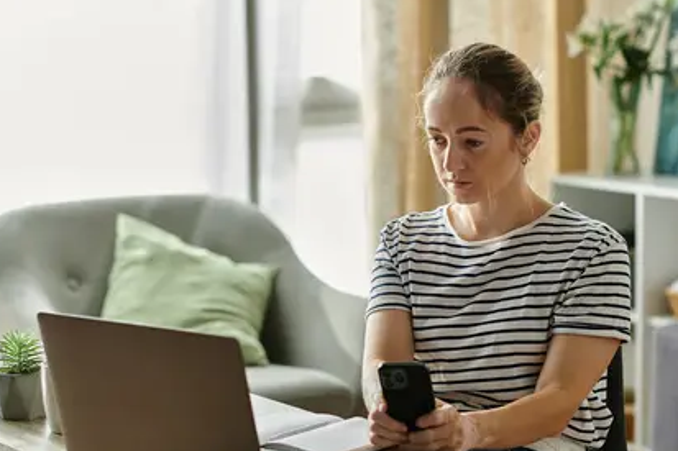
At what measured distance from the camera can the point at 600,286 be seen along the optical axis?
2.37 meters

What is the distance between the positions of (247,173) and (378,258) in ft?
6.78

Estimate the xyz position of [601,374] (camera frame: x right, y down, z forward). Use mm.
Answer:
(372, 211, 2362)

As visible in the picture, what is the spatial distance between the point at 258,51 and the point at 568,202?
0.96 m

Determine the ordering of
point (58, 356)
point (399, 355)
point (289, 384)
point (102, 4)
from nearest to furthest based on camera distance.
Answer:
point (58, 356), point (399, 355), point (289, 384), point (102, 4)

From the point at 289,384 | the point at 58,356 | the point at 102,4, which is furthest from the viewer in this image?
the point at 102,4

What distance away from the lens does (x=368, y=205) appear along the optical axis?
4.67 meters

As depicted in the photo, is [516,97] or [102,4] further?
[102,4]

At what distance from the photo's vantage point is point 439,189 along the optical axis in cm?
476

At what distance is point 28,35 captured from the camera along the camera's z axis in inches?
166

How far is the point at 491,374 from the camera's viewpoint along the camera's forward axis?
2.40m

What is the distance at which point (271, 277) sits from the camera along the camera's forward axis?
158 inches

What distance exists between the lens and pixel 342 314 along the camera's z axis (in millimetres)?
3820

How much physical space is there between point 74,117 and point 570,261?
220cm

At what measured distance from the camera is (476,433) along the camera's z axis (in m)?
2.24

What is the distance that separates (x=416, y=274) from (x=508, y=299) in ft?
0.54

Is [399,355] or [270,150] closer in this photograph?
[399,355]

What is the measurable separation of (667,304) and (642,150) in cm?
66

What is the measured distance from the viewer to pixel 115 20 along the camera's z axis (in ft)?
14.3

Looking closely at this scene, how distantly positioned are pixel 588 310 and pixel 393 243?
1.20 feet

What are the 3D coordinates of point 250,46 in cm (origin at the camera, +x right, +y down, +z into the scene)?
(-25, -50, 462)

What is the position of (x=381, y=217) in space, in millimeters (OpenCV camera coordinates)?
(119, -23, 4654)

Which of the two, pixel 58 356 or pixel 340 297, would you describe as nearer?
pixel 58 356
